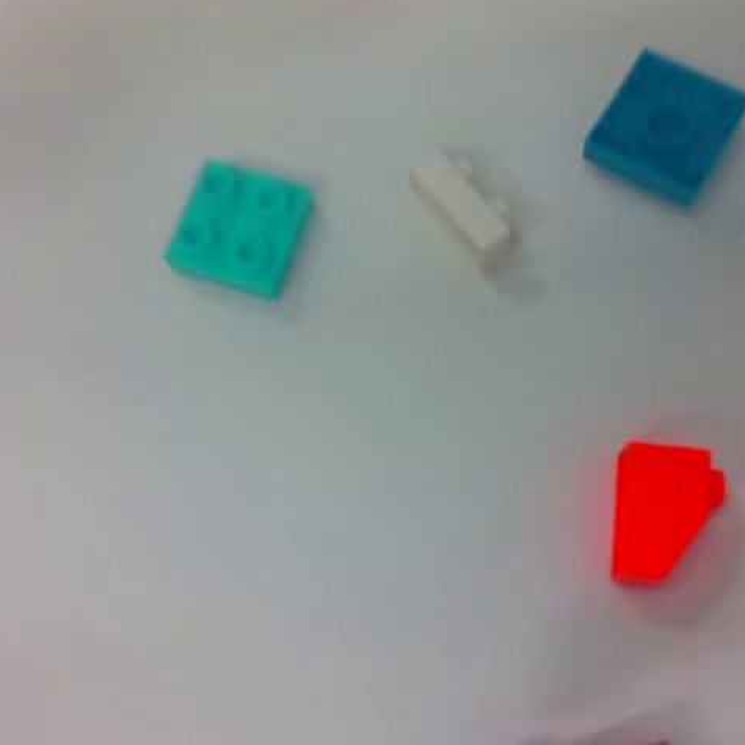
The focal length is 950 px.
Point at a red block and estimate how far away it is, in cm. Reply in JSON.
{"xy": [670, 490], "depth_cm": 21.5}
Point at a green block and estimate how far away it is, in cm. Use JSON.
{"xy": [237, 236], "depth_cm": 25.5}
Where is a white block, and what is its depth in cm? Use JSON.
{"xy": [443, 181], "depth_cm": 25.2}
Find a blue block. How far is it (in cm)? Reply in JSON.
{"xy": [662, 134], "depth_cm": 24.7}
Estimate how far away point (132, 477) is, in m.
0.247
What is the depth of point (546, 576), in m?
0.229
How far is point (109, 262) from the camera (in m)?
0.265
